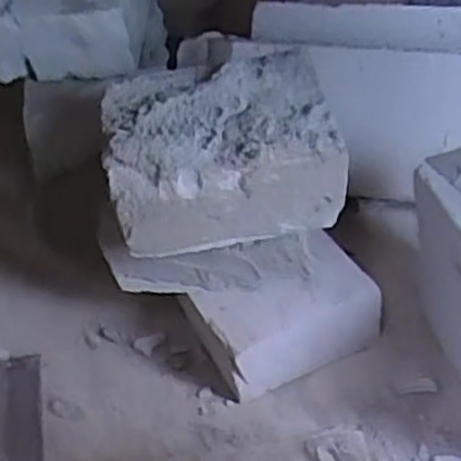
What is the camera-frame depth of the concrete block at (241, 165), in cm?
87.2
